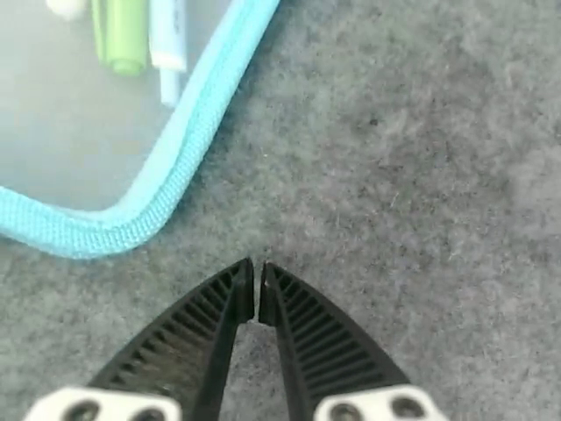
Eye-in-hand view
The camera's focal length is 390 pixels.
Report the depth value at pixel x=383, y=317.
0.143 meters.
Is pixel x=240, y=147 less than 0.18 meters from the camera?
Yes.
